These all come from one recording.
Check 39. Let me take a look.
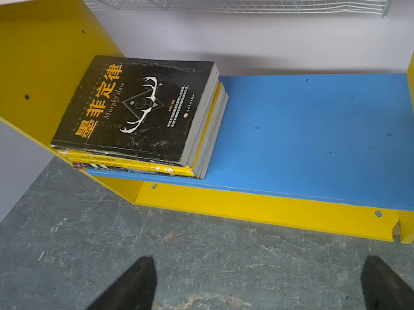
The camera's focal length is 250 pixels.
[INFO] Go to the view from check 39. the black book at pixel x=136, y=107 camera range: 37.2 centimetres
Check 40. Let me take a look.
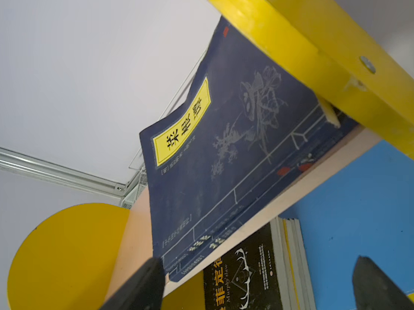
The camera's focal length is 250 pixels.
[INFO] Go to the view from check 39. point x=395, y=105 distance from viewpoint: 30.2 centimetres
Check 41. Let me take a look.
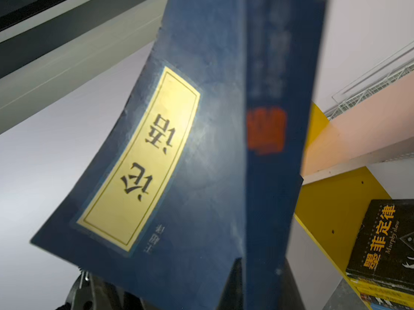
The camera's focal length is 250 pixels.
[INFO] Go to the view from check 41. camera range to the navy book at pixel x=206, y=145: 13.9 centimetres
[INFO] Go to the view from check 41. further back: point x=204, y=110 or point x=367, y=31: point x=367, y=31
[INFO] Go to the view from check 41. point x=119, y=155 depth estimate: 15.5 centimetres
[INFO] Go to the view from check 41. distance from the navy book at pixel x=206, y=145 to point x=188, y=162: 1.5 centimetres
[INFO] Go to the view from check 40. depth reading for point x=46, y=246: 47.3 centimetres
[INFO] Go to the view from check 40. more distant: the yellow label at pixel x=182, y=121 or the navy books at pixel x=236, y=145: the yellow label
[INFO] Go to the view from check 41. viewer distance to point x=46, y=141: 77.9 centimetres
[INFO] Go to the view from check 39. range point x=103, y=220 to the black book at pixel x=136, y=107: 30.1 centimetres
